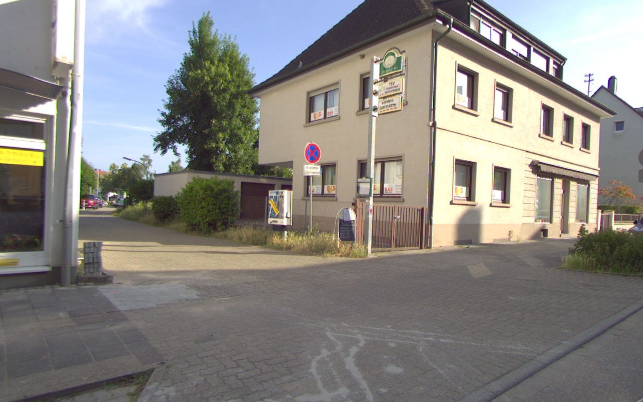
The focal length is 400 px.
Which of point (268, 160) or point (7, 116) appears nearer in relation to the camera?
point (7, 116)

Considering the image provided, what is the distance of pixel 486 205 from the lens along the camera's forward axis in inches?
586

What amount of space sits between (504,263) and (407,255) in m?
2.45

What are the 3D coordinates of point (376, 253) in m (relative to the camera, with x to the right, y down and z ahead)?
(1.50, 1.38, 10.78)

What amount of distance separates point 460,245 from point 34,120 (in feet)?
38.3

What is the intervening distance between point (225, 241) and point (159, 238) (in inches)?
85.7

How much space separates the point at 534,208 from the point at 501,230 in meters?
3.04

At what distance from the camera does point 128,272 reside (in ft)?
24.8

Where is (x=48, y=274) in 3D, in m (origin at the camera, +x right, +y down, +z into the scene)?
(-4.14, 1.07, 6.05)

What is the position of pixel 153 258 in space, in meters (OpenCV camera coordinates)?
(-3.92, 1.29, 9.29)

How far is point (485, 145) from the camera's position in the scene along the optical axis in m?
14.7

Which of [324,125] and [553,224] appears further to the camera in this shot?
[553,224]

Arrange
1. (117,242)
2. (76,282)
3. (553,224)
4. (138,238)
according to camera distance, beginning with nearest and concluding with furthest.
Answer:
(76,282) < (117,242) < (138,238) < (553,224)

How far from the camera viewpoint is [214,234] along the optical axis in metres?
15.0

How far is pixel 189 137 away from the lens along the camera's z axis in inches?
1245

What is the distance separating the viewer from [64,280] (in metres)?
6.05

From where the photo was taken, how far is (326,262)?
9255mm

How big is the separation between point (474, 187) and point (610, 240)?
15.4ft

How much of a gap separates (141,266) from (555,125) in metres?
18.8

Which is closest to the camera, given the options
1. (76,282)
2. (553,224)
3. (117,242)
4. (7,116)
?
(7,116)

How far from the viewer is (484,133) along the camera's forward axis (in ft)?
48.7

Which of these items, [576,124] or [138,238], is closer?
[138,238]

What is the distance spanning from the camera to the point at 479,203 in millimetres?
14568
